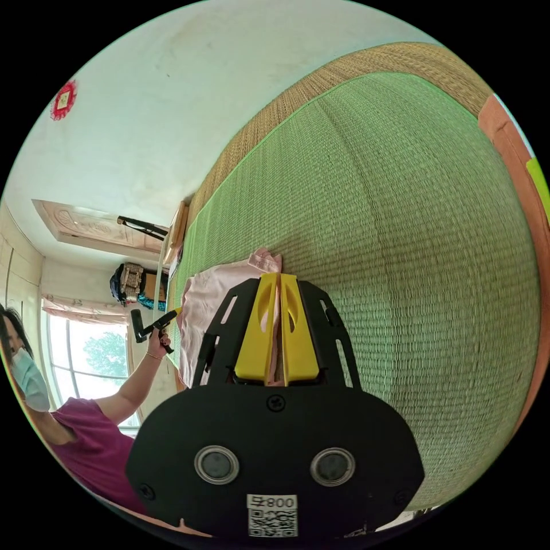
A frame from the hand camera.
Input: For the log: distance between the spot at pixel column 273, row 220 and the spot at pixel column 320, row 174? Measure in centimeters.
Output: 13.6 cm
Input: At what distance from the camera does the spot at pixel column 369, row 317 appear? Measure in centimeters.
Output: The spot at pixel column 369, row 317 sits about 16.8 cm away.
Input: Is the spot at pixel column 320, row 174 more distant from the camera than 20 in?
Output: nope
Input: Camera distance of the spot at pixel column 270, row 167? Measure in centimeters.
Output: Close to 38.2 cm.
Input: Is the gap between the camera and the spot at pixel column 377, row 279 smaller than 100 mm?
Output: nope
